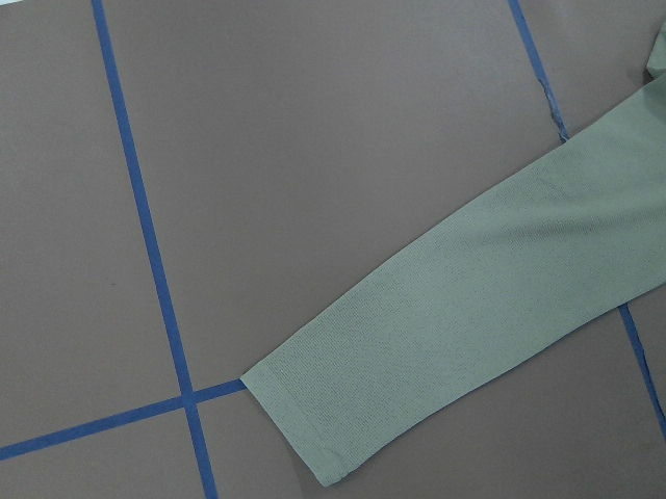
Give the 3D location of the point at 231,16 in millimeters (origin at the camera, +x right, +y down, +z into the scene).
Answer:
(-98, -226, 462)

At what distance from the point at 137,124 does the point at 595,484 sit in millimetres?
518

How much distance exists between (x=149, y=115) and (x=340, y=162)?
0.180 m

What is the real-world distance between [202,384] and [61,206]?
0.650ft

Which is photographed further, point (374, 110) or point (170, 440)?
point (374, 110)

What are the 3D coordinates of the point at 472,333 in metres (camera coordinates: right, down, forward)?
(0.125, 0.072, 0.433)

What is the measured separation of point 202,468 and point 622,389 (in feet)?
1.232

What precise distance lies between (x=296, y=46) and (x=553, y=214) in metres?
0.291

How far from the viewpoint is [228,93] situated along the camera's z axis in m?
0.450

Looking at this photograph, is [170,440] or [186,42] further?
[186,42]

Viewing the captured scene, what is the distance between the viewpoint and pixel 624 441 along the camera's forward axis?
42.9 centimetres

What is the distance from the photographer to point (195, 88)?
449 millimetres

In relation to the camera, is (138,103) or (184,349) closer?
(184,349)

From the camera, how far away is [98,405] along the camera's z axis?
401 mm

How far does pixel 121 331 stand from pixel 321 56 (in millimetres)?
310

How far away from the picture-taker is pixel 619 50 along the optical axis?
19.25 inches

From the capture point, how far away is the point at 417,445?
417 millimetres

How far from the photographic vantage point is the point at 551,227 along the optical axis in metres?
0.454

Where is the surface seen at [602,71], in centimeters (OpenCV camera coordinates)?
(26.9, -18.2, 48.4)

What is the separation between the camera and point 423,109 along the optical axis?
0.463 meters

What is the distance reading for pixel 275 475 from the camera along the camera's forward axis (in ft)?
1.326
